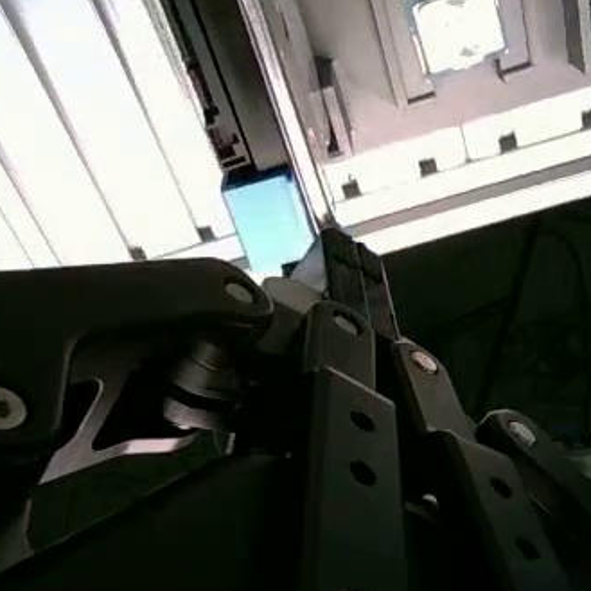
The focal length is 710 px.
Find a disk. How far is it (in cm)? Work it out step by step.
Pixel: (266, 221)
Edges: (236, 229), (304, 205)
Size in the image = √((304 - 236)² + (229 - 205)²) = 72 px
Actual size ≈ 2.0 cm
Depth = focal length · actual size / size in the image = 710 · 2.0 / 72 = 19.7 cm
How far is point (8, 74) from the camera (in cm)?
33.3
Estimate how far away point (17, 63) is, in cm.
33.0
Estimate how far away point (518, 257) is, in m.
1.324
